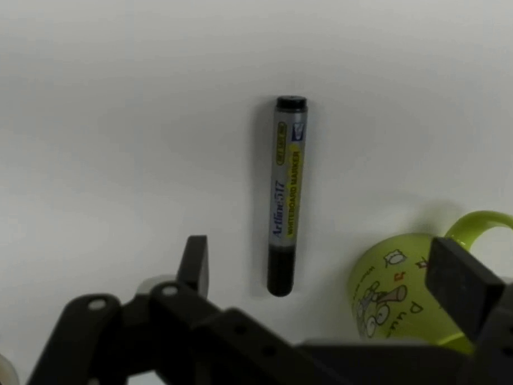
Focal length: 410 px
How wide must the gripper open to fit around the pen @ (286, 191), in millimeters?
About 18 mm.
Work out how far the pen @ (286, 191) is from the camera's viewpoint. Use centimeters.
Maybe 23.9 cm.
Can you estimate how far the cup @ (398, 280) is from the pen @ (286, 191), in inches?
Close to 3.1 in.
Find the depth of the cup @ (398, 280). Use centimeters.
It's 23.0 cm away.
